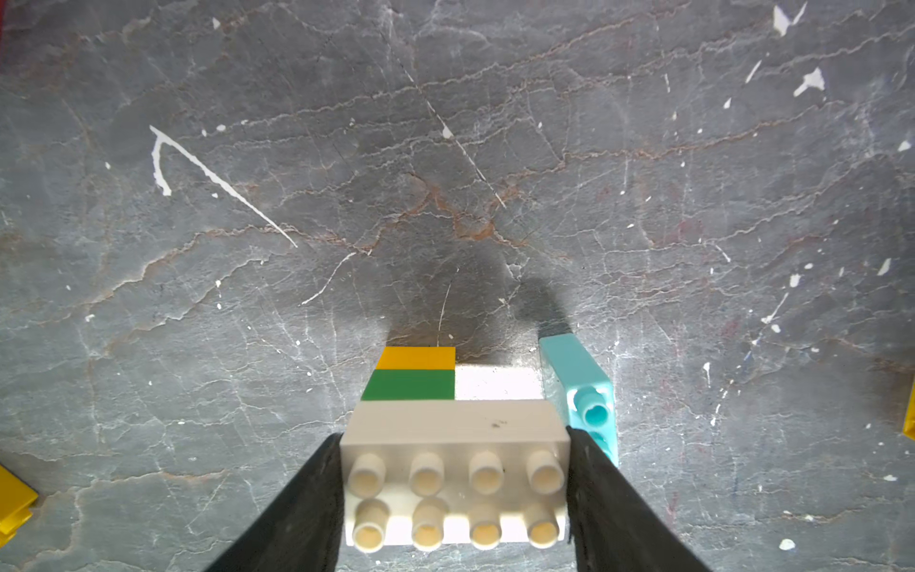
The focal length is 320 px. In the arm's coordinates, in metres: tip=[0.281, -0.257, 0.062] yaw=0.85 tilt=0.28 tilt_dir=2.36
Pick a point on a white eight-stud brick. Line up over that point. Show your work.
White eight-stud brick: pixel (453, 495)
Going straight down, the gripper lands at: (457, 454)
Gap right in the image ≈ -0.001 m
Gap up in the image ≈ -0.002 m
Image right, in the arm's axes = (cos(yaw), sin(yaw)) = (cos(0.85), sin(0.85)) = (0.660, 0.751)
Image up, in the arm's axes = (-sin(yaw), cos(yaw)) = (-0.751, 0.660)
Move = gap right × image right + gap up × image up = -0.001 × (0.660, 0.751) + (-0.002) × (-0.751, 0.660) = (0.001, -0.002) m
Target = tip + move = (0.281, -0.257) + (0.001, -0.002) = (0.282, -0.259) m
Length of the move = √(0.001² + (-0.002)²) = 0.002 m
Lined up to begin with (within 0.02 m)? 0.002 < 0.02, so yes
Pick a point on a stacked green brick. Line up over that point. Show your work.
Stacked green brick: pixel (410, 385)
Going straight down, the gripper lands at: (457, 454)
Gap right in the image ≈ -0.016 m
Gap up in the image ≈ 0.008 m
Image right, in the arm's axes = (cos(yaw), sin(yaw)) = (cos(0.85), sin(0.85)) = (0.660, 0.751)
Image up, in the arm's axes = (-sin(yaw), cos(yaw)) = (-0.751, 0.660)
Move = gap right × image right + gap up × image up = -0.016 × (0.660, 0.751) + 0.008 × (-0.751, 0.660) = (-0.017, -0.007) m
Target = tip + move = (0.281, -0.257) + (-0.017, -0.007) = (0.264, -0.264) m
Length of the move = √((-0.017)² + (-0.007)²) = 0.018 m
Lined up to begin with (within 0.02 m)? 0.018 < 0.02, so yes
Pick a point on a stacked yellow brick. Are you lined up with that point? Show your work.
Stacked yellow brick: pixel (415, 358)
Going straight down, the gripper lands at: (457, 454)
Gap right in the image ≈ -0.017 m
Gap up in the image ≈ 0.010 m
Image right, in the arm's axes = (cos(yaw), sin(yaw)) = (cos(0.85), sin(0.85)) = (0.660, 0.751)
Image up, in the arm's axes = (-sin(yaw), cos(yaw)) = (-0.751, 0.660)
Move = gap right × image right + gap up × image up = -0.017 × (0.660, 0.751) + 0.010 × (-0.751, 0.660) = (-0.019, -0.006) m
Target = tip + move = (0.281, -0.257) + (-0.019, -0.006) = (0.262, -0.263) m
Length of the move = √((-0.019)² + (-0.006)²) = 0.01992 m
Lined up (within 0.02 m)? 0.01992 < 0.02, so yes
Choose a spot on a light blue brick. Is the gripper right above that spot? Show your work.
Light blue brick: pixel (574, 375)
Going straight down, the gripper lands at: (457, 454)
Gap right in the image ≈ 0.040 m
Gap up in the image ≈ 0.015 m
Image right, in the arm's axes = (cos(yaw), sin(yaw)) = (cos(0.85), sin(0.85)) = (0.660, 0.751)
Image up, in the arm's axes = (-sin(yaw), cos(yaw)) = (-0.751, 0.660)
Move = gap right × image right + gap up × image up = 0.040 × (0.660, 0.751) + 0.015 × (-0.751, 0.660) = (0.015, 0.040) m
Target = tip + move = (0.281, -0.257) + (0.015, 0.040) = (0.296, -0.217) m
Length of the move = √(0.015² + 0.040²) = 0.043 m
Lined up (within 0.02 m)? 0.043 ≥ 0.02, so no
